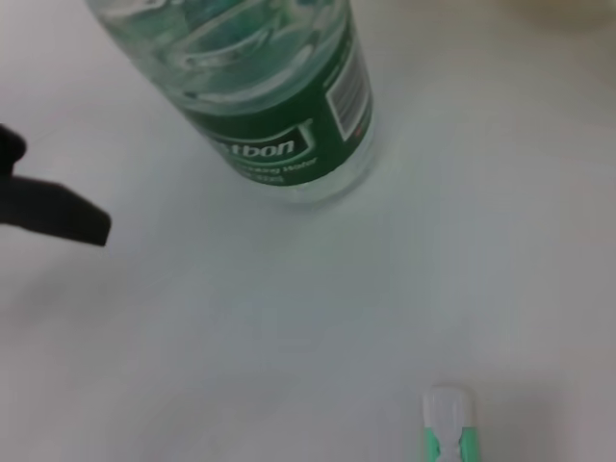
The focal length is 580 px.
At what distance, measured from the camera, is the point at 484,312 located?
7.91 inches

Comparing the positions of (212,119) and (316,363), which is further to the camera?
(316,363)

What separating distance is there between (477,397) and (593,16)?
14.8 centimetres

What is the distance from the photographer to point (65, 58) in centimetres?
26.9

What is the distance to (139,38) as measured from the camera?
0.12 metres

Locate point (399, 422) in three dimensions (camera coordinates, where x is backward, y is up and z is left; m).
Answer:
(-0.197, -0.064, -0.029)

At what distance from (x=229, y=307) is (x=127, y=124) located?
94 mm

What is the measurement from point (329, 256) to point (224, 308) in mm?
44

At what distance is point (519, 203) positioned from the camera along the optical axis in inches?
8.21

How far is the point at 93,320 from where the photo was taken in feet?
0.75

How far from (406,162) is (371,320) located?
0.06 m

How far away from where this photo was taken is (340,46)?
0.491ft

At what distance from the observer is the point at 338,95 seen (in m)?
0.16

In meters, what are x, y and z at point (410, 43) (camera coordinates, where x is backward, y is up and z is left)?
(-0.235, 0.076, -0.038)

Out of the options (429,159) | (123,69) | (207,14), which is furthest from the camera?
(123,69)

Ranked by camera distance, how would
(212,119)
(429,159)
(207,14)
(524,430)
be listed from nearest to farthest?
(207,14)
(212,119)
(524,430)
(429,159)

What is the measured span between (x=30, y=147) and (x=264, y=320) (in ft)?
0.44

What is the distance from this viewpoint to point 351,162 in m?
0.20

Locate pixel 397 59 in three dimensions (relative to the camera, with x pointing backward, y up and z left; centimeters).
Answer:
(-23.4, 6.9, -3.3)

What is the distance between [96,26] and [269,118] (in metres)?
0.16

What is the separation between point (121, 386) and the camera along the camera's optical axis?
0.722 ft

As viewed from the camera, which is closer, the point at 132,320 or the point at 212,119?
the point at 212,119

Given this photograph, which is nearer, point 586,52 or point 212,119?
point 212,119
